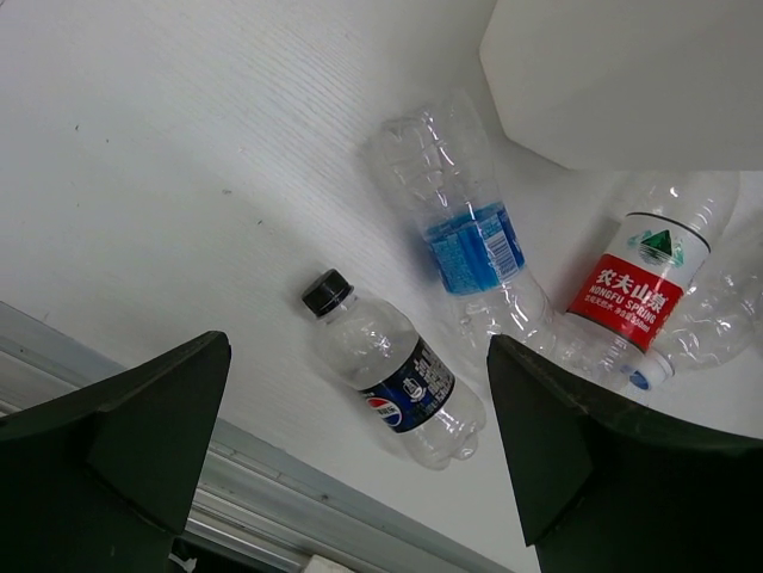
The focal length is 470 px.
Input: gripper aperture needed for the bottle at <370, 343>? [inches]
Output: The bottle at <370, 343>: about 2.1 in.
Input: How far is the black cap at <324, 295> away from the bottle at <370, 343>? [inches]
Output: Roughly 1.6 in.
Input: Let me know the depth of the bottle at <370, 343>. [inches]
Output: 11.8 in from the camera.
